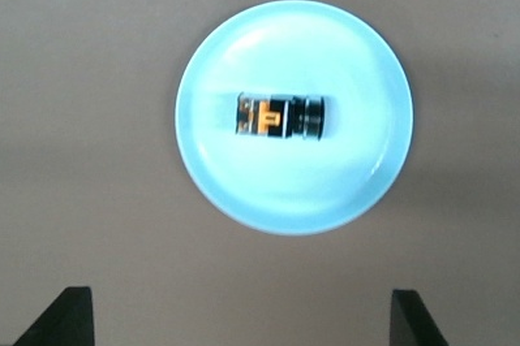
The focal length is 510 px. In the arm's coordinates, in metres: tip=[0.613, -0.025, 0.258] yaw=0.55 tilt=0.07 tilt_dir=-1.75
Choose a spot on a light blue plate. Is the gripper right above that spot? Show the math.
Light blue plate: at (293, 185)
Going straight down, the gripper lands at: (275, 159)
Gap right in the image: about 0.015 m
Gap up in the image: about -0.022 m
Image right, in the arm's axes = (cos(yaw), sin(yaw)) = (cos(0.55), sin(0.55)) = (0.853, 0.523)
Image up, in the arm's axes = (-sin(yaw), cos(yaw)) = (-0.523, 0.853)
Move = gap right * image right + gap up * image up = 0.015 * (0.853, 0.523) + (-0.022) * (-0.523, 0.853) = (0.024, -0.011) m
Target = tip + move = (0.613, -0.025) + (0.024, -0.011) = (0.637, -0.036) m
Distance to move = sqrt(0.024^2 + (-0.011)^2) = 0.026 m
Lined up (within 0.02 m)? 0.026 >= 0.02, so no
